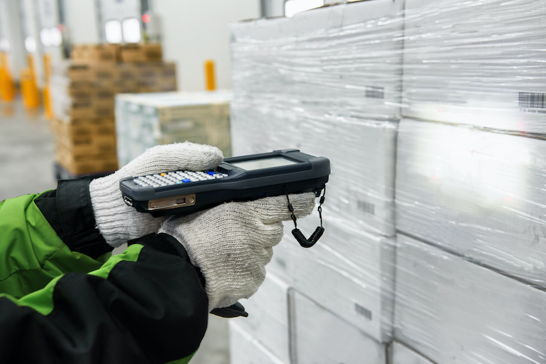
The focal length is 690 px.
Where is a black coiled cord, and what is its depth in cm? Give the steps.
Position in the image: (299, 232)
Edges: (285, 187), (308, 247)
Span in the image = √((308 − 285)² + (247 − 187)²) = 64 px
True span ≈ 6.5 cm
Depth = focal length × true span ÷ span in the image = 690 × 6.5 ÷ 64 = 70.1 cm
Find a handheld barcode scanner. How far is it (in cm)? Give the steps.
Position in the image: (232, 186)
Edges: (121, 192), (326, 178)
Span in the image = √((326 − 121)² + (192 − 178)²) = 205 px
True span ≈ 20.3 cm
Depth = focal length × true span ÷ span in the image = 690 × 20.3 ÷ 205 = 68.3 cm
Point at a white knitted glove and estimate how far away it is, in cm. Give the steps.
Position in the image: (235, 243)
Edges: (197, 266), (313, 193)
Span in the image = √((313 − 197)² + (266 − 193)²) = 137 px
True span ≈ 13.8 cm
Depth = focal length × true span ÷ span in the image = 690 × 13.8 ÷ 137 = 69.5 cm
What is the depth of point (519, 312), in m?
0.683
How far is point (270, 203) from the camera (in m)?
0.698
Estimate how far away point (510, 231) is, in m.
0.677
